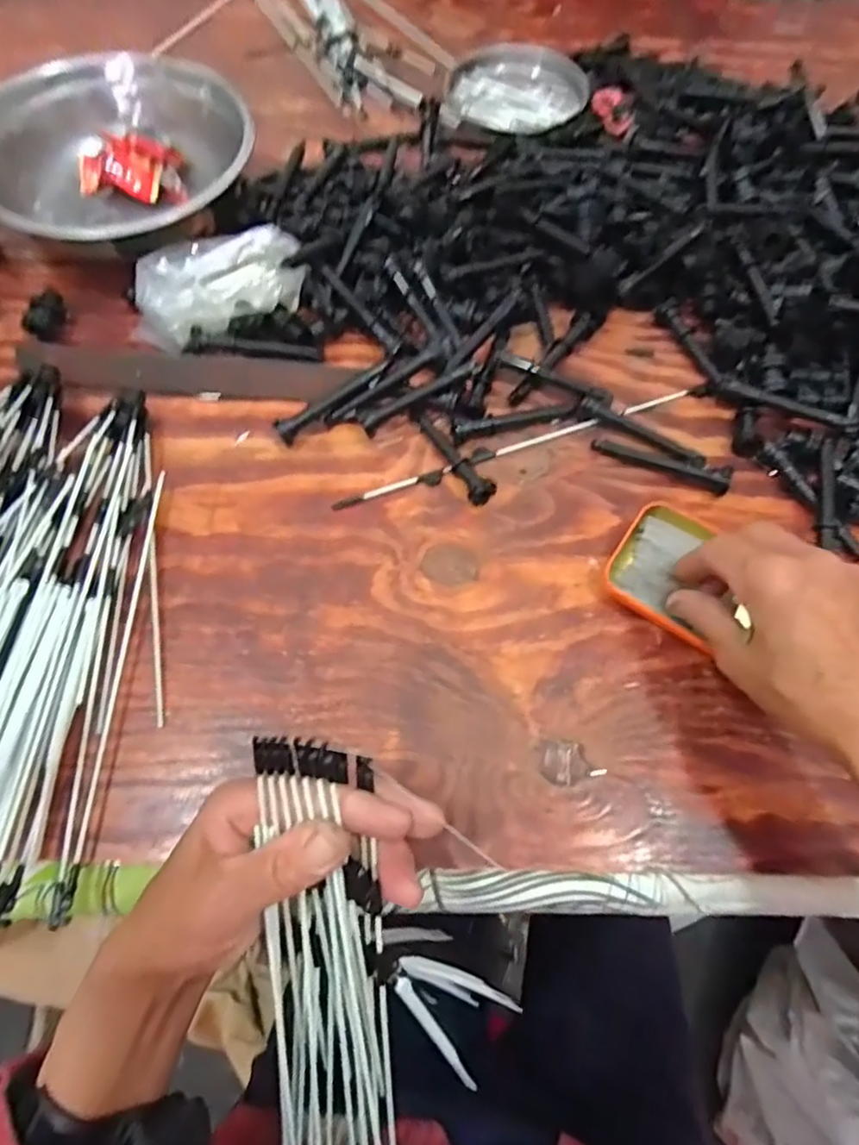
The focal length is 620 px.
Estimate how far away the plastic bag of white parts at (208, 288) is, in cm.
45.3
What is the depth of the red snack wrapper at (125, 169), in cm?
52.9
